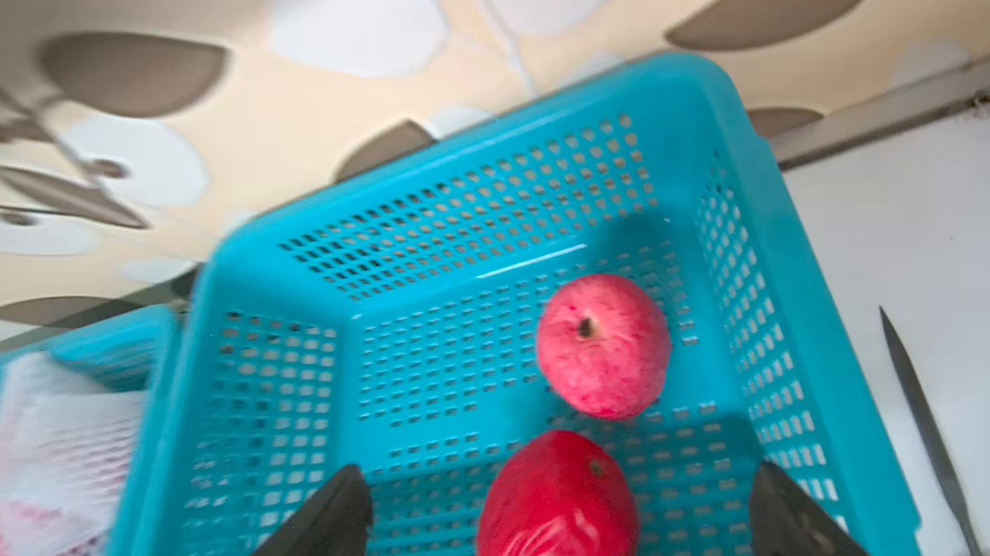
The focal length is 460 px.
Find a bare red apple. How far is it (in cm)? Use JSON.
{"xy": [601, 338], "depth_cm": 21.8}
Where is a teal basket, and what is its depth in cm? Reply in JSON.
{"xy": [360, 346], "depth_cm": 36.4}
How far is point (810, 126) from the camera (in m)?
0.31
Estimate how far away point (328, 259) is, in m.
0.32
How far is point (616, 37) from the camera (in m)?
0.24
